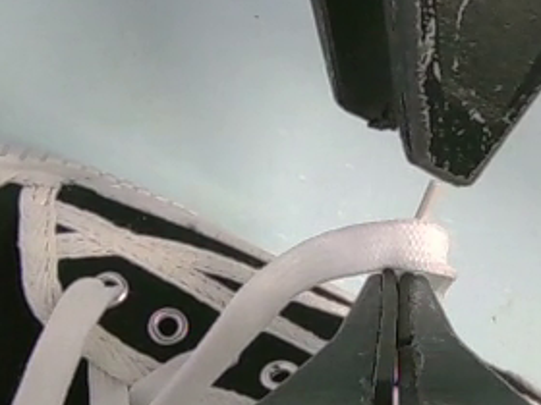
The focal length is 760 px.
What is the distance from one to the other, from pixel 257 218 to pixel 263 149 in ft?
0.072

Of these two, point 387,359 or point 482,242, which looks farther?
point 482,242

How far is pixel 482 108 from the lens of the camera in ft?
0.377

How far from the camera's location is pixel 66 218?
0.600 feet

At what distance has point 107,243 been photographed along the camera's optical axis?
7.18 inches

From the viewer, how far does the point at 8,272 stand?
0.584 ft

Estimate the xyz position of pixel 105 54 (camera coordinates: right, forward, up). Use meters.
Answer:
(-0.047, 0.232, 0.043)

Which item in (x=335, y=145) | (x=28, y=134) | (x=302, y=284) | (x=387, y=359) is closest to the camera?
(x=387, y=359)

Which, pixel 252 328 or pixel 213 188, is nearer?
pixel 252 328

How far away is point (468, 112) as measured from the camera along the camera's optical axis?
114mm

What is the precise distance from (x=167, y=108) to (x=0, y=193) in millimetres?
64

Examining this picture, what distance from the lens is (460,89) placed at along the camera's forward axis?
112 millimetres

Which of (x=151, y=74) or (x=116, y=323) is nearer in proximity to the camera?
(x=116, y=323)

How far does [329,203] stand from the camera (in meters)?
0.243

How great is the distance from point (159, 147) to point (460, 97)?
0.134 meters

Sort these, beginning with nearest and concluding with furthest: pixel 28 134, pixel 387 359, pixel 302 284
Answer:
pixel 387 359 → pixel 302 284 → pixel 28 134

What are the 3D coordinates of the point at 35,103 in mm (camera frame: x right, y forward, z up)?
(-64, 225, 28)

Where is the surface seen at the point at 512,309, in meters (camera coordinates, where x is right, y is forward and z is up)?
(0.085, 0.256, -0.038)

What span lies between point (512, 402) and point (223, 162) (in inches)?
6.39

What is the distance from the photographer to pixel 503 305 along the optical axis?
0.255 metres

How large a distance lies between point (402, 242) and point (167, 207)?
0.077 metres

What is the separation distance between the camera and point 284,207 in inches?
9.41

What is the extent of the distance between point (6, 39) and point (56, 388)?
10.9cm
